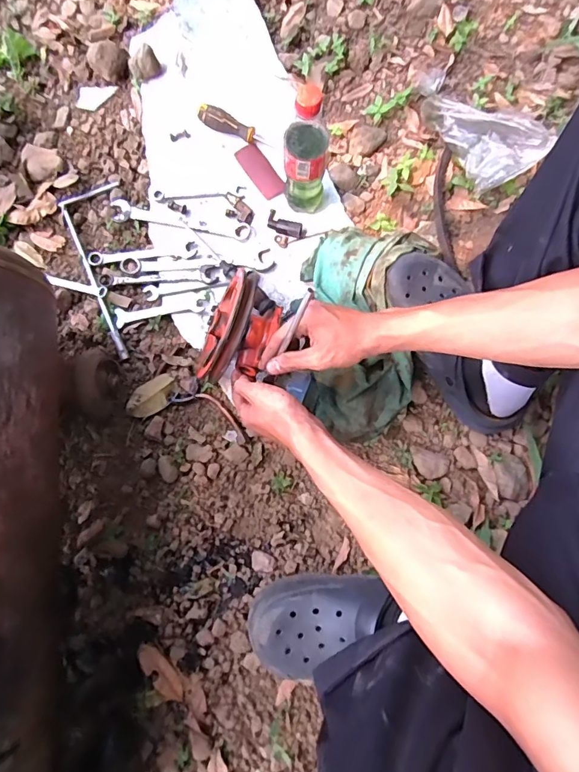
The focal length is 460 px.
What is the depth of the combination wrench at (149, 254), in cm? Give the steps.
Edge pixels: (88, 260), (198, 249)
Physical size across the view ≈ 16.8 cm
Size in the image = √((198 - 88)² + (260 - 249)²) = 111 px
Depth = focal length × physical size / size in the image = 460 × 16.8 / 111 = 69.6 cm
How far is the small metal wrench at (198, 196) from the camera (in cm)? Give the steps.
Edge pixels: (154, 197), (243, 198)
Physical size across the view ≈ 13.9 cm
Size in the image = √((243 - 154)² + (198 - 197)²) = 89 px
Depth = focal length × physical size / size in the image = 460 × 13.9 / 89 = 71.8 cm
